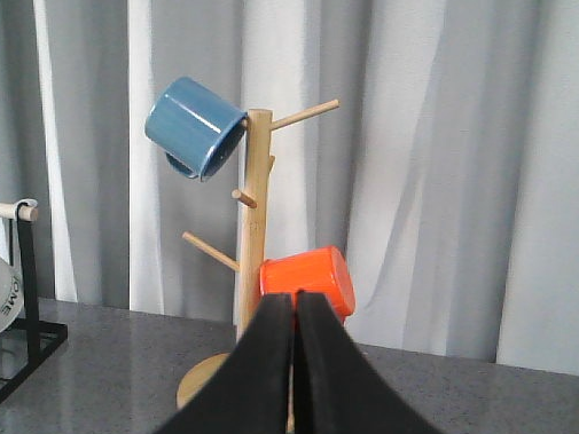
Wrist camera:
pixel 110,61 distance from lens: 67.2 cm
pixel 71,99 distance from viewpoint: 66.8 cm
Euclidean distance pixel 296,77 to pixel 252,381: 54.9 cm
